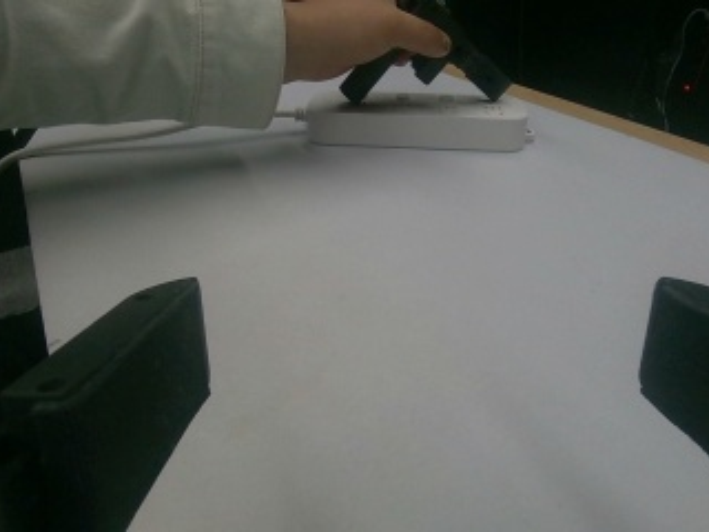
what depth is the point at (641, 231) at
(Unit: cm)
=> 32.0
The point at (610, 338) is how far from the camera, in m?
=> 0.241
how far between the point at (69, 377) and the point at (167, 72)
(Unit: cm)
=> 33.0
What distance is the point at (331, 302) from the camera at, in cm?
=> 26.8
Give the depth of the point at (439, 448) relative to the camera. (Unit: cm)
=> 19.3
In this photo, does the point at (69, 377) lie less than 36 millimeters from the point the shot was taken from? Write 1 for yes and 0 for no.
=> 0
